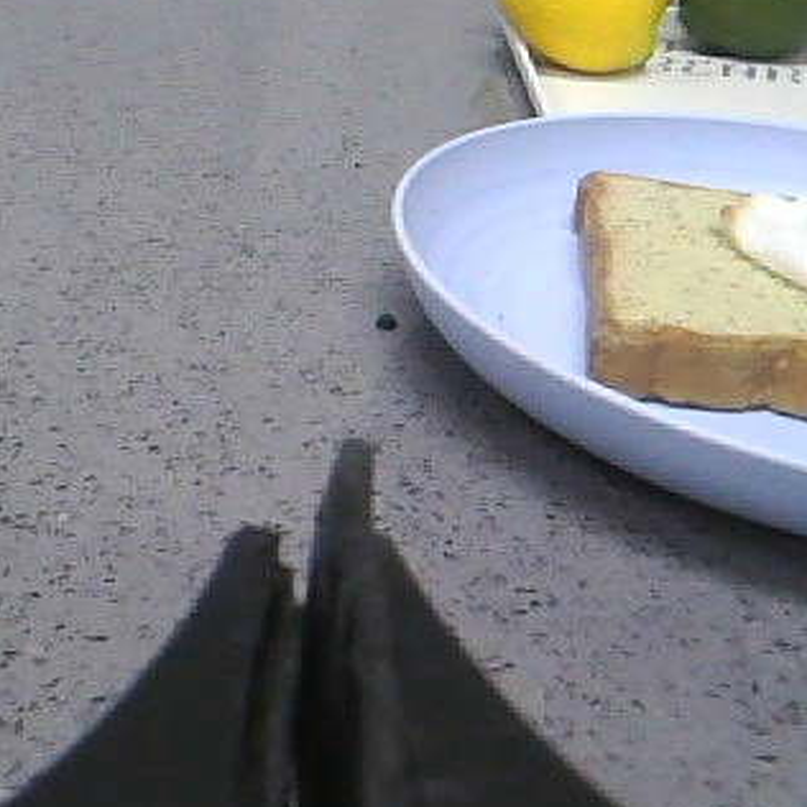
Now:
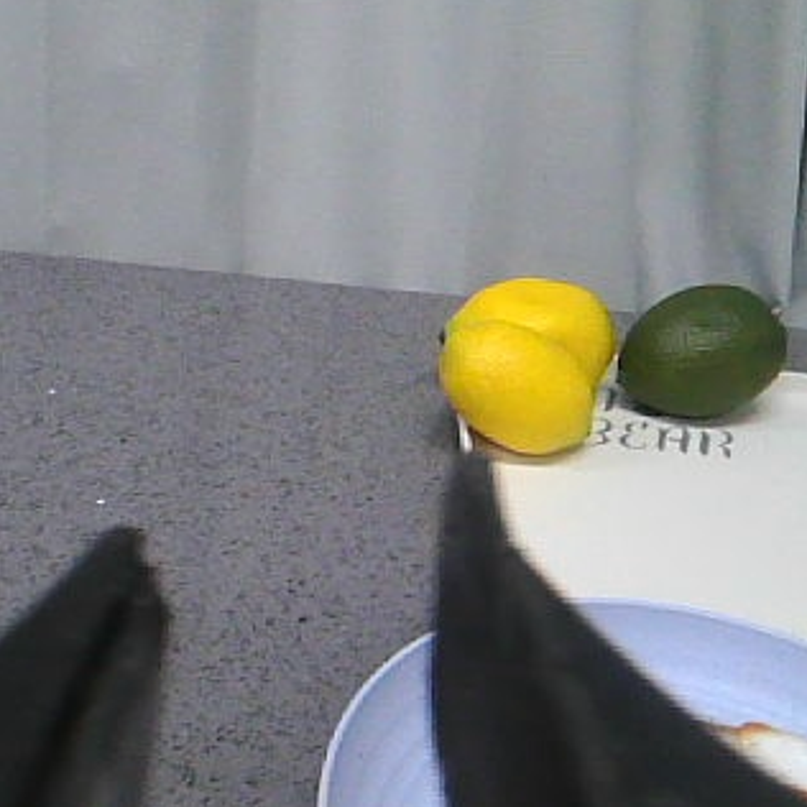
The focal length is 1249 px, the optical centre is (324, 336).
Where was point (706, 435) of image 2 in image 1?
[772, 69]
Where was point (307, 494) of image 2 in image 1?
[356, 93]
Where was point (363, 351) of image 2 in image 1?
[406, 14]
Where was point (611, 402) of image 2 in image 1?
[671, 46]
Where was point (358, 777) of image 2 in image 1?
[431, 219]
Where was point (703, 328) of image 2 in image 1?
out of view
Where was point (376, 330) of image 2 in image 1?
[418, 3]
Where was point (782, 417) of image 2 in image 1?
out of view
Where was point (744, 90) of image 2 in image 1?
out of view
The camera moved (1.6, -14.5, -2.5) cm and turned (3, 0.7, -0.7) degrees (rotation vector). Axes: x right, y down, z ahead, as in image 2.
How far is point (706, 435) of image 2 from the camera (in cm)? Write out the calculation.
In image 1: (772, 69)
Lens distortion: small
Corrected for the turn = (772, 69) rotated by (-3, -0.7, 0.7) degrees = (753, 143)
Parallax in y = 143 - 435 = -292 px
Pixels from centre = 143 - 336 = -193 px
Depth = (focal length · move down - pixels from centre · move ahead) / parallax = (1249 · (-14.5) - (-193) · (-2.5)) / (-292) = (-18110.5 - 482.5) / (-292) = -18593 / (-292) = 63.7 cm
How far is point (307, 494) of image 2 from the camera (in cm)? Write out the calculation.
In image 1: (356, 93)
Lens distortion: small
Corrected for the turn = (356, 93) rotated by (-3, -0.7, 0.7) degrees = (343, 161)
Parallax in y = 161 - 494 = -333 px
Pixels from centre = 161 - 336 = -175 px
Depth = (focal length · move down - pixels from centre · move ahead) / parallax = (1249 · (-14.5) - (-175) · (-2.5)) / (-333) = (-18110.5 - 437.5) / (-333) = -18548 / (-333) = 55.7 cm
